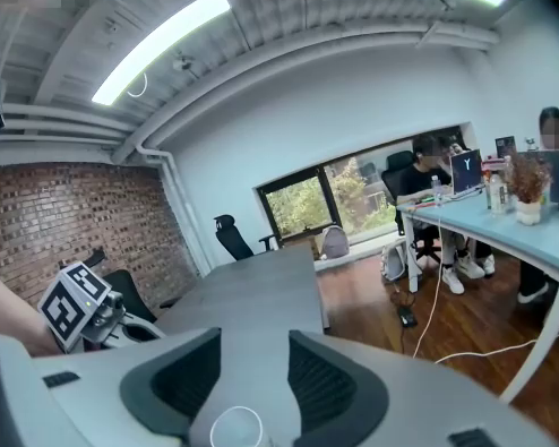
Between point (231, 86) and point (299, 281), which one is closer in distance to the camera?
point (299, 281)

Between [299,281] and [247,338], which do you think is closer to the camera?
[247,338]

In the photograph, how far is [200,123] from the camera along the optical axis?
2.103 m

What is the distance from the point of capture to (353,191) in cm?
228.5

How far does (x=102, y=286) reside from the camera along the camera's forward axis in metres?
0.153

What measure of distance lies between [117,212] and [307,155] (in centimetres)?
239.6

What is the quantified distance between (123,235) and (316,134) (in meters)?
2.609

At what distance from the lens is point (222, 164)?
219.2 centimetres

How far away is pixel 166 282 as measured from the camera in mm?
1816

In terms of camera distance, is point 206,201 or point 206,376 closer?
point 206,376

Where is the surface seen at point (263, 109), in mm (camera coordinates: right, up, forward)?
(-176, 1493, 2038)

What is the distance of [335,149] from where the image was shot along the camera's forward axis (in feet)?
6.881

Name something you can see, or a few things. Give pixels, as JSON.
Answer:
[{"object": "cup", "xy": [240, 436]}]

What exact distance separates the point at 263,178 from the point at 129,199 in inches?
69.13

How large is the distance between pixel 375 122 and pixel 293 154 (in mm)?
1170

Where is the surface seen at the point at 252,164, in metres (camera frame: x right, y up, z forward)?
(-0.334, 0.774, 2.177)

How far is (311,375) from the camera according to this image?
67mm

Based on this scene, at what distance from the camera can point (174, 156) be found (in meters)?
2.206
